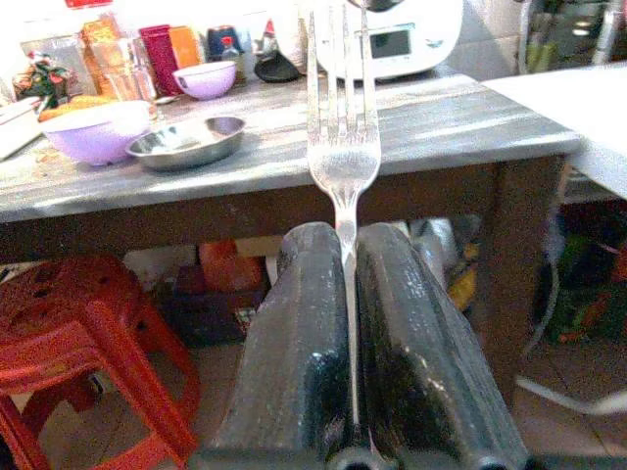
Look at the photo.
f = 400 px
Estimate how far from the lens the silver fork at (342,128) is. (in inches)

Roughly 5.1 inches from the viewpoint.

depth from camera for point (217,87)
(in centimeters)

Roughly 86.1 centimeters from the viewpoint.

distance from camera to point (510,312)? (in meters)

The depth is 0.548 meters.

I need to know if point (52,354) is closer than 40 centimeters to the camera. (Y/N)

N

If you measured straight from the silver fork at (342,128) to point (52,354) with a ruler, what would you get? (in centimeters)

About 75.3 centimeters.

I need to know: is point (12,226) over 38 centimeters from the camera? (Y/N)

Y

